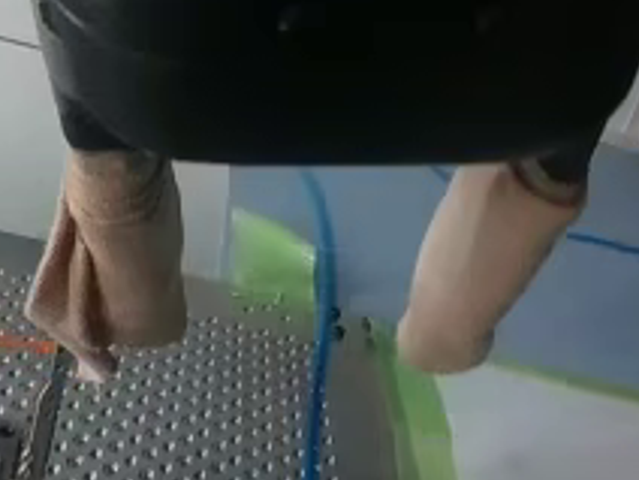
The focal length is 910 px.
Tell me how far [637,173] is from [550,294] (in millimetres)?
383

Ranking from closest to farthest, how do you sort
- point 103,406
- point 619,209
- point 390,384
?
point 103,406
point 390,384
point 619,209

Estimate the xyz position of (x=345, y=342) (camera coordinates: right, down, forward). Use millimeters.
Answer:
(20, 79, 710)

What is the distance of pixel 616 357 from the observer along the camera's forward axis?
0.834 meters

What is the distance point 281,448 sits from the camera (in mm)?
569

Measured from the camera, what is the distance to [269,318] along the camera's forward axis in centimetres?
70.7

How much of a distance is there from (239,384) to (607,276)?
18.98 inches

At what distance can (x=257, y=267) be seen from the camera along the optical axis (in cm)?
76.6

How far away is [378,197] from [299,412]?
0.404 m

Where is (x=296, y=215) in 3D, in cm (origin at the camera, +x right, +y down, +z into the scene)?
(-2.2, -2.3, 88.5)

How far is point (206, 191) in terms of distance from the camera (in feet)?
2.972

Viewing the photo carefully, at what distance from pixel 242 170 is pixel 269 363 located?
33.3cm

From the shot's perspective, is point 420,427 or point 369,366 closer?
point 420,427

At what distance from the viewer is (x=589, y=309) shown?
0.887 meters

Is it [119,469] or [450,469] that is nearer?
[119,469]

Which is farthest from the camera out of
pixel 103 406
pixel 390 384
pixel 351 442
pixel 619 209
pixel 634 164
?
pixel 634 164

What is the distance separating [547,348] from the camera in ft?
2.659

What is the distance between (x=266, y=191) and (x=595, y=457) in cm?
40.1

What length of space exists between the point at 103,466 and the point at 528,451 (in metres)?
0.305

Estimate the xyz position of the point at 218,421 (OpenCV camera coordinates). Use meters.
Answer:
(-0.064, 0.115, 0.576)

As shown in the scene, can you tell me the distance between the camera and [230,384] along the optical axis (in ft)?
2.024

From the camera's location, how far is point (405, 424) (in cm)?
63.4

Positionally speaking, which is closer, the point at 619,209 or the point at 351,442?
the point at 351,442
